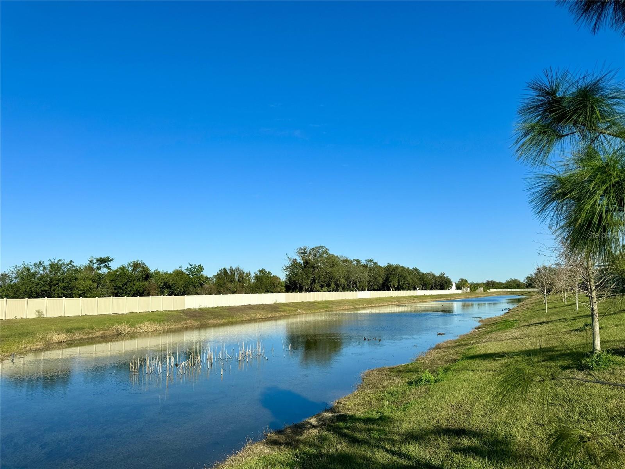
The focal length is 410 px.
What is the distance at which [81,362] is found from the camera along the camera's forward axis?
73.1 feet

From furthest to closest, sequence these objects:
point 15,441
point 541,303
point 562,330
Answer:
point 541,303, point 562,330, point 15,441

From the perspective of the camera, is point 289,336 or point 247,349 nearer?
point 247,349

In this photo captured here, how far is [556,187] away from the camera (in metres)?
3.45

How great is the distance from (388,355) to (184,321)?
26.0 m

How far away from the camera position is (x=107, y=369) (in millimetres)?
20375

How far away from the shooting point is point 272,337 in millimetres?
34031

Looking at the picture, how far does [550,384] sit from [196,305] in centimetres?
5409

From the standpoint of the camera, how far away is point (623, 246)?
10.1 ft

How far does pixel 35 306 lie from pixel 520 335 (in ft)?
131

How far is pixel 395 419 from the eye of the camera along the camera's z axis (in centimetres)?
987

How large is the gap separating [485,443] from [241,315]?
155 ft

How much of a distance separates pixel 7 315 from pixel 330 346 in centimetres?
2914

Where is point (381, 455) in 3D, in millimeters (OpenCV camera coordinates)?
(1268, 4062, 7461)

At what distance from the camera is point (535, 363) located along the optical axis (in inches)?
126

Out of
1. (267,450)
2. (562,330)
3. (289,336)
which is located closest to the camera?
(267,450)

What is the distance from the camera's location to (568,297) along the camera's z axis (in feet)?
146

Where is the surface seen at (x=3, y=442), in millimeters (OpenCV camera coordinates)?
(-8637, 5800, 11336)

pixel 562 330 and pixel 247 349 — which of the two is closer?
pixel 562 330

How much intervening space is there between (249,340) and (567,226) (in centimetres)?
3048

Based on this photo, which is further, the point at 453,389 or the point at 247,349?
the point at 247,349

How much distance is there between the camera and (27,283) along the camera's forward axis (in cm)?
4581

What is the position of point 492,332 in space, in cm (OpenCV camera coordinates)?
(1204, 651, 2711)
